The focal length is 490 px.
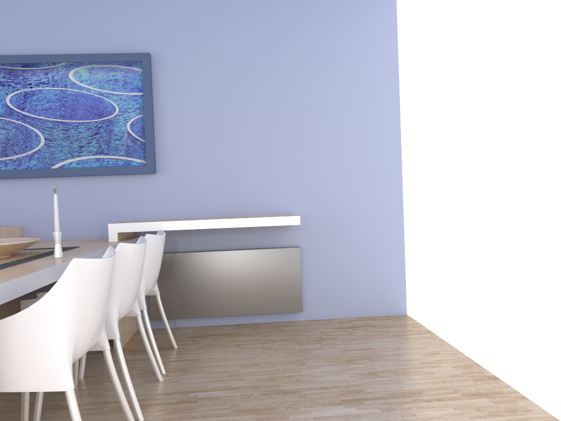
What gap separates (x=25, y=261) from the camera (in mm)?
2188

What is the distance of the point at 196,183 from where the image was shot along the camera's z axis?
3753 millimetres

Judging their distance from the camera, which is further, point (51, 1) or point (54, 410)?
point (51, 1)

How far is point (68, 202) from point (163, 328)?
1.20m

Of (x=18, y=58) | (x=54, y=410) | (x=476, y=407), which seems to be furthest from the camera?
(x=18, y=58)

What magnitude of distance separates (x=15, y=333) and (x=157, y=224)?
5.74 ft

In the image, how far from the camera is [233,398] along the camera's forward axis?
7.74ft

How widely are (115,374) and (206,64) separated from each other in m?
2.50

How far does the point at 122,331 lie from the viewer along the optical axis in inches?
130

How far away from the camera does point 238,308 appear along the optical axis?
3.71 meters

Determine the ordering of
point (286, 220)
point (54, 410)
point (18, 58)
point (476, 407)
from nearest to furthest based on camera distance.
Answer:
1. point (476, 407)
2. point (54, 410)
3. point (286, 220)
4. point (18, 58)

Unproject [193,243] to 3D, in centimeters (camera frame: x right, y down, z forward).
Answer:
(-67, 25, 376)

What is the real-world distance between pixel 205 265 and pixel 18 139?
1.65 m

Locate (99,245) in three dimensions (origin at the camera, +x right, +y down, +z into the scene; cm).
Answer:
(-112, 22, 301)

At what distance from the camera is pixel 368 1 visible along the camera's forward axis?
3825 mm

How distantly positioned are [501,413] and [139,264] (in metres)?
1.76

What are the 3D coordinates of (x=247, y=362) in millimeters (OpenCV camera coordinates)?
(-197, 901, 2889)

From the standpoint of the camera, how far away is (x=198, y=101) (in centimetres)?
374

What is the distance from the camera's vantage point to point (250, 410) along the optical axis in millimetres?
2220

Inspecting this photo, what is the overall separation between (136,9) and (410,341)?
312 cm

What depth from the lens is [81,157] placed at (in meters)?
3.62

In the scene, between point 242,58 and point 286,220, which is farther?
point 242,58

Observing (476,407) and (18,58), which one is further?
(18,58)
